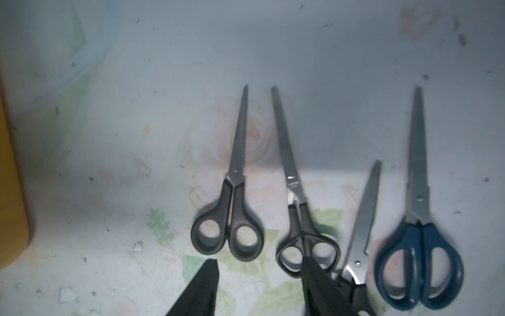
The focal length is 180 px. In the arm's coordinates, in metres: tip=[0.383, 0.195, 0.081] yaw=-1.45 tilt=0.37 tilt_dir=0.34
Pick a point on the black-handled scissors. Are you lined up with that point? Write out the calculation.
Black-handled scissors: at (207, 246)
Where the gripper would land: (260, 214)
Offset right in the image ≈ -0.049 m
Offset up in the image ≈ -0.030 m
Image right, in the arm's axes = (cos(yaw), sin(yaw)) = (cos(-1.45), sin(-1.45)) = (0.121, -0.993)
Image up, in the arm's axes = (-sin(yaw), cos(yaw)) = (0.993, 0.121)
Move = offset right × image right + offset up × image up = -0.049 × (0.121, -0.993) + (-0.030) × (0.993, 0.121) = (-0.036, 0.045) m
Target = tip + move = (0.383, 0.195) + (-0.036, 0.045) = (0.347, 0.240) m
Length of the move = √((-0.036)² + 0.045²) = 0.058 m
Lined up (within 0.02 m)? 0.058 ≥ 0.02, so no
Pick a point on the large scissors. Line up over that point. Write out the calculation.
Large scissors: at (349, 281)
Where the gripper would land: (260, 214)
Offset right in the image ≈ 0.080 m
Offset up in the image ≈ -0.055 m
Image right, in the arm's axes = (cos(yaw), sin(yaw)) = (cos(-1.45), sin(-1.45)) = (0.121, -0.993)
Image up, in the arm's axes = (-sin(yaw), cos(yaw)) = (0.993, 0.121)
Move = offset right × image right + offset up × image up = 0.080 × (0.121, -0.993) + (-0.055) × (0.993, 0.121) = (-0.045, -0.086) m
Target = tip + move = (0.383, 0.195) + (-0.045, -0.086) = (0.338, 0.109) m
Length of the move = √((-0.045)² + (-0.086)²) = 0.097 m
Lined up before moving (within 0.02 m)? 0.097 ≥ 0.02, so no
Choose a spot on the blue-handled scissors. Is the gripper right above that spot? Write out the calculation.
Blue-handled scissors: at (418, 237)
Where the gripper would land: (260, 214)
Offset right in the image ≈ 0.130 m
Offset up in the image ≈ -0.012 m
Image right, in the arm's axes = (cos(yaw), sin(yaw)) = (cos(-1.45), sin(-1.45)) = (0.121, -0.993)
Image up, in the arm's axes = (-sin(yaw), cos(yaw)) = (0.993, 0.121)
Move = offset right × image right + offset up × image up = 0.130 × (0.121, -0.993) + (-0.012) × (0.993, 0.121) = (0.004, -0.131) m
Target = tip + move = (0.383, 0.195) + (0.004, -0.131) = (0.387, 0.064) m
Length of the move = √(0.004² + (-0.131)²) = 0.131 m
Lined up (within 0.02 m)? 0.131 ≥ 0.02, so no
